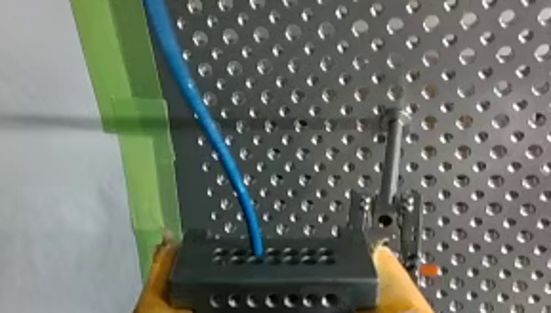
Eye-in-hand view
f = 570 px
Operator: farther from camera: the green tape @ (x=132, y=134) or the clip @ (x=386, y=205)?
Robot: Probably the green tape.
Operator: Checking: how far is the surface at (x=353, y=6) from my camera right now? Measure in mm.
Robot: I'd say 338 mm.
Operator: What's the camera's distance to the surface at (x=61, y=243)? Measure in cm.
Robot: I'd estimate 47.3 cm.
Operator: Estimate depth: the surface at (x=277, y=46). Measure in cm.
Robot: Roughly 36.0 cm from the viewpoint.
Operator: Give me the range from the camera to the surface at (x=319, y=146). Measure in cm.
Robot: It's roughly 37.9 cm from the lens.
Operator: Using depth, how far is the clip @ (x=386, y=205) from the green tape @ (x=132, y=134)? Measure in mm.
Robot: I get 215 mm.
